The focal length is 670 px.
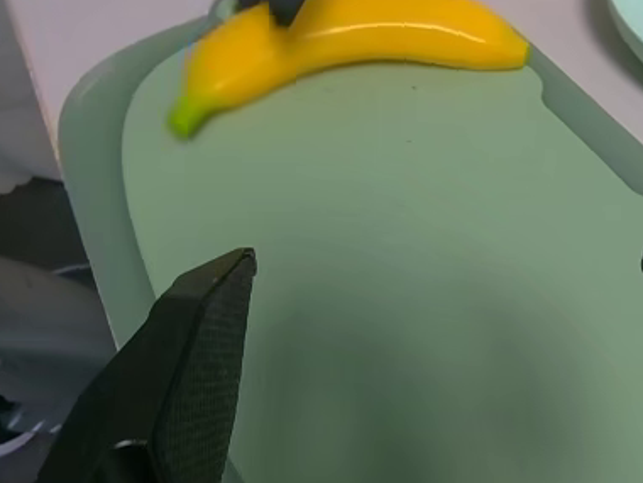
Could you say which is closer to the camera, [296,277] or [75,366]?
[296,277]

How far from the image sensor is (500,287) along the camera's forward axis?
0.23m

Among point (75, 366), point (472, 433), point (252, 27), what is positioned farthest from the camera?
point (75, 366)

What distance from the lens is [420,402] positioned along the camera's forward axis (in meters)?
0.21

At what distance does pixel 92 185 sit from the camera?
0.28 m

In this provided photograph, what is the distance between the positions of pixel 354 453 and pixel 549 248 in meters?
0.10

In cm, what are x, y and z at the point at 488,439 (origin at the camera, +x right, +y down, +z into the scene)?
(5.1, 6.1, 20.1)

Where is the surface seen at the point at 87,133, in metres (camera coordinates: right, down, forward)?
(-0.101, -0.047, 0.301)

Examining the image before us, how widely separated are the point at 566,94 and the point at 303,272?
0.489 ft

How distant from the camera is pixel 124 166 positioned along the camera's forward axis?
286 mm

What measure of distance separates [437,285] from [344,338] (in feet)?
0.13

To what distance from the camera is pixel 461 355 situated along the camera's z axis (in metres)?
0.22

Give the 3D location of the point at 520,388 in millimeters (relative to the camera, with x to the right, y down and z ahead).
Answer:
(64, 48, 210)

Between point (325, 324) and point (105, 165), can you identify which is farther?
point (105, 165)

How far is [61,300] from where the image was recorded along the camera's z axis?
0.40 m

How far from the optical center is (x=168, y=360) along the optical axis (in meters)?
0.09

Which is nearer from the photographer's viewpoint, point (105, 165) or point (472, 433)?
point (472, 433)

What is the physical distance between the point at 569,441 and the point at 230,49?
209mm

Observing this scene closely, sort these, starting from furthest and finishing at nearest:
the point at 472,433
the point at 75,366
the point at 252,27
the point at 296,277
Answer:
the point at 75,366, the point at 252,27, the point at 296,277, the point at 472,433

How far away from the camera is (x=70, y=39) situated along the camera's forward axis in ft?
1.14

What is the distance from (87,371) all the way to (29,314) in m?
0.04

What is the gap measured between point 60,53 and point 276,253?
0.566 ft

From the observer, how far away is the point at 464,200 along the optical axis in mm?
259
